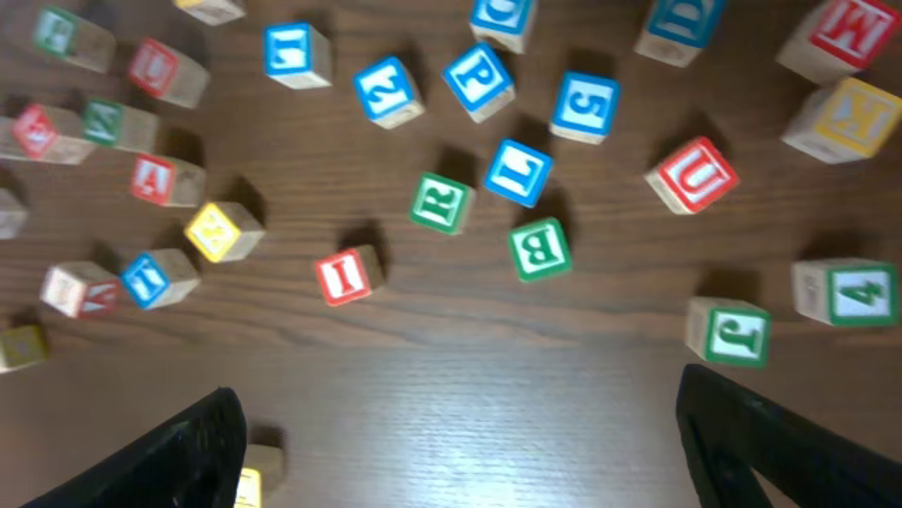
Figure out the distance from the fingertips to the yellow cube near (23, 350). Measure in cm.
42.8 centimetres
Distance the end effector must still advance to draw level with the yellow-topped cube near (223, 232) in cm?
20.4 centimetres
Along the approach vector, what's the offset from the TCP to the yellow block near (860, 117) in cm?
15.9 centimetres
How far does the yellow-topped cube near (223, 232) sit to either side of the jaws in cm?
14.8 centimetres to the left
camera image wise should i go up or down to be aiming at the yellow block near (860, 117)
up
How far should the hand move laterally to line up with the yellow block near (860, 117) in cm?
20.2 centimetres to the right
